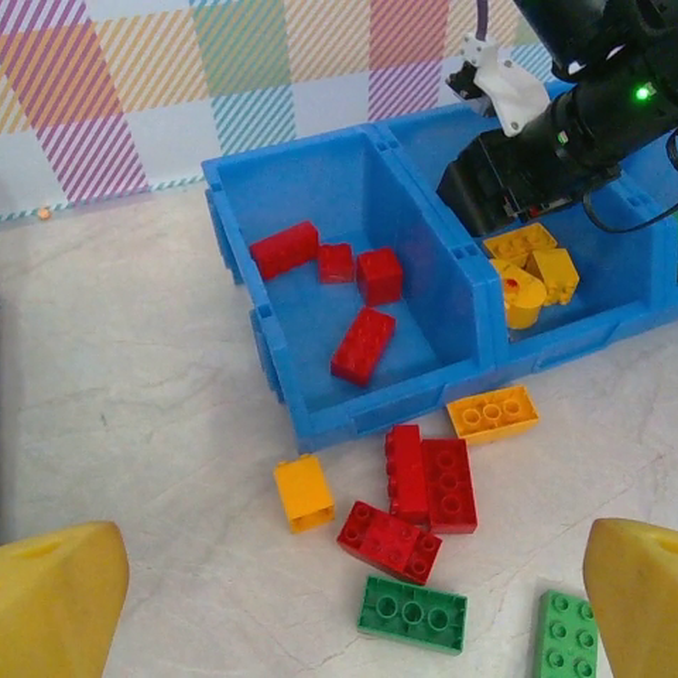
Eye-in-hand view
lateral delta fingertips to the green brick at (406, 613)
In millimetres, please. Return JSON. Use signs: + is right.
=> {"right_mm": 35}
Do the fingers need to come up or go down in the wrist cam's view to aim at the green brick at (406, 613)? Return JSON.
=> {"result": "down"}
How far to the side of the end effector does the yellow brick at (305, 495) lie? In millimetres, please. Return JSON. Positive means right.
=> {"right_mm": -29}
